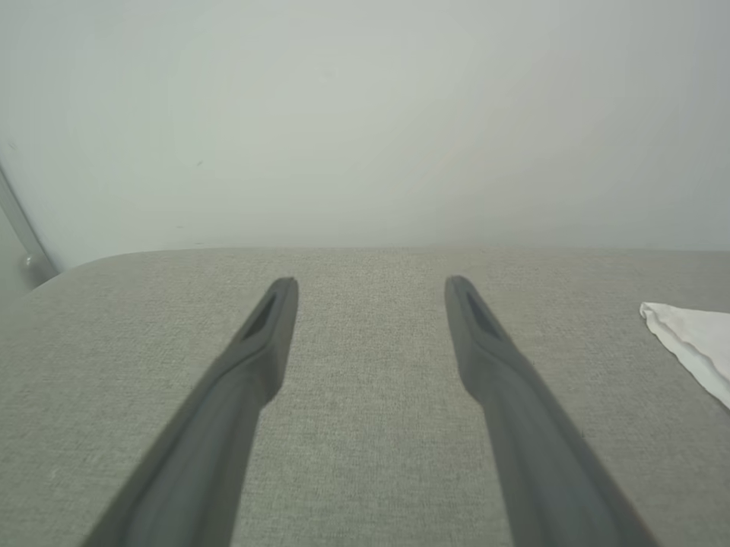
(1) is the camera less than 110 centimeters away from point (221, 20)
Answer yes or no.
Solution: Yes
(2) Depth of point (533, 68) from the viewer? Answer in a sentence.
Solution: The camera is 45.3 centimeters from point (533, 68).
(3) Can you tell how far point (373, 519) is from the camera? Tell me briefly.
Solution: 16.7 centimeters, roughly.
(4) Which has the lower depth value, point (20, 431) or point (146, 224)? Answer in a sentence.
Solution: Point (20, 431) is closer to the camera.
(5) Along the viewing direction, how far away is point (17, 77)? Tell me briefly.
Solution: About 51.7 centimeters.
(6) Quick one: depth of point (69, 349)? Tell me briefly.
Solution: 28.2 centimeters from the camera.
(7) Distance of point (146, 224) relative to point (533, 68)? Tell me briefly.
Solution: Close to 63.9 centimeters.
